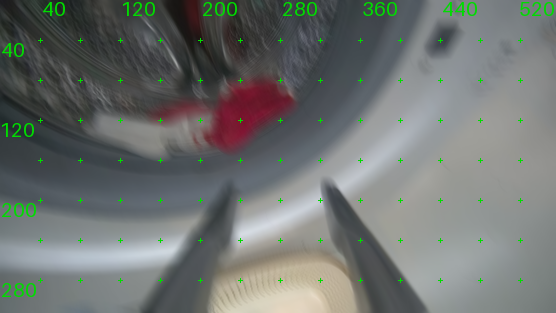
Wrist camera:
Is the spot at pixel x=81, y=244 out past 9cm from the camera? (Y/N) Y
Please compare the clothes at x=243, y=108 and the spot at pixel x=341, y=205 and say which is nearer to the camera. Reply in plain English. The clothes at x=243, y=108 and the spot at pixel x=341, y=205 differ in depth, and the closer of them is the spot at pixel x=341, y=205.
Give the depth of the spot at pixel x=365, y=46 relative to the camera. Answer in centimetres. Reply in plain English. Relative to the camera, the spot at pixel x=365, y=46 sits at a depth of 15.6cm.
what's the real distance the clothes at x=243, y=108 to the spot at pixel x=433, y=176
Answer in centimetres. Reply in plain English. The straight-line distance between the clothes at x=243, y=108 and the spot at pixel x=433, y=176 is 67.4cm.
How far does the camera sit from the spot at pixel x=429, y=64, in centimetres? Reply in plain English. From the viewpoint of this photo, the spot at pixel x=429, y=64 is 15.9cm away.
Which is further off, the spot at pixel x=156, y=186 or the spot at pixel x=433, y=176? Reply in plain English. Between the spot at pixel x=156, y=186 and the spot at pixel x=433, y=176, the object deeper in the scene is the spot at pixel x=433, y=176.
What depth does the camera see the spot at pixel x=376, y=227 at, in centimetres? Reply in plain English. The spot at pixel x=376, y=227 appears at a camera distance of 51.4cm.
